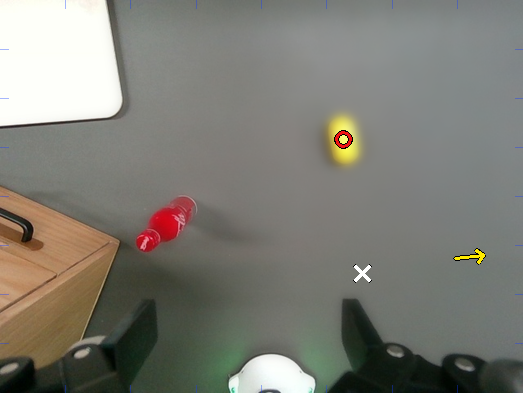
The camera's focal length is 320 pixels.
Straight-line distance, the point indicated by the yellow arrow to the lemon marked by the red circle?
about 38.8 cm
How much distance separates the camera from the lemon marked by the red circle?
about 53.6 cm
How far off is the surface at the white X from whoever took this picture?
about 64.4 cm
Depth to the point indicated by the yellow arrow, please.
about 63.2 cm
